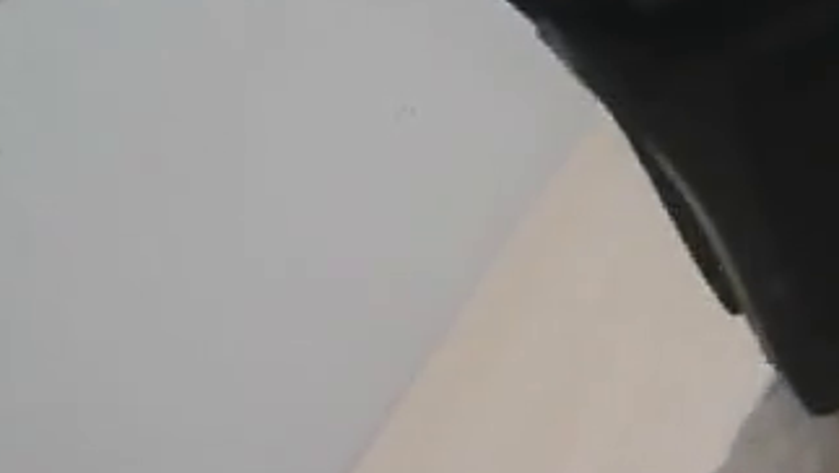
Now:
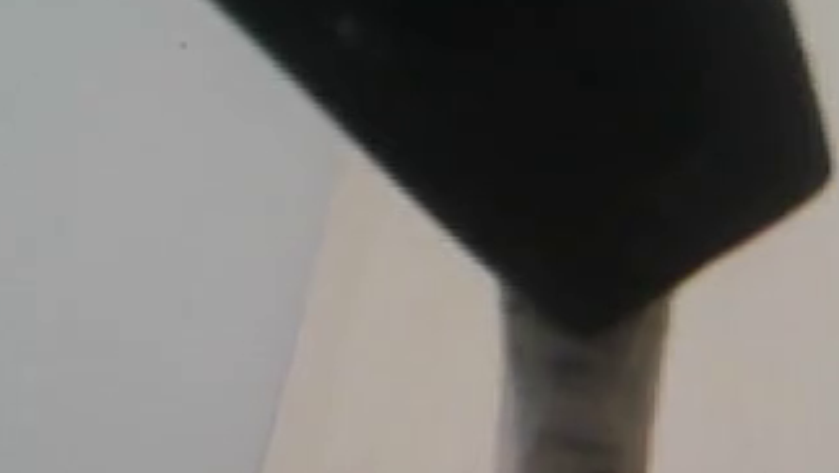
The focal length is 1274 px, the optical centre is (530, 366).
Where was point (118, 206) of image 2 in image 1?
[299, 224]
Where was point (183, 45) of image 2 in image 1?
[400, 112]
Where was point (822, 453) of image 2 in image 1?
out of view
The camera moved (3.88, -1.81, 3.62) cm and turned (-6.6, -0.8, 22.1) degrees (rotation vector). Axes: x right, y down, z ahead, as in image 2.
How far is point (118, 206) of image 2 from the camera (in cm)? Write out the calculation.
Same point in image 1: (299, 224)
Lens distortion: small
Without the rotation = (299, 224) rotated by (6.6, 0.8, -22.1) degrees = (248, 173)
Disparity in x = 248 − 118 = 130 px
Pixels from centre = 248 − 530 = -282 px
Depth = (focal length × move right − pixels from centre × move ahead) / disparity = (1274 × 3.88 − (-282) × 3.62) / 130 = (4943.12 − (-1020.84)) / 130 = 5963.96 / 130 = 45.9 cm
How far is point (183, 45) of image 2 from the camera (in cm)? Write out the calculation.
Same point in image 1: (400, 112)
Lens distortion: small
Without the rotation = (400, 112) rotated by (6.6, 0.8, -22.1) degrees = (298, 26)
Disparity in x = 298 − 183 = 115 px
Pixels from centre = 298 − 530 = -232 px
Depth = (focal length × move right − pixels from centre × move ahead) / disparity = (1274 × 3.88 − (-232) × 3.62) / 115 = (4943.12 − (-839.84)) / 115 = 5782.96 / 115 = 50.3 cm
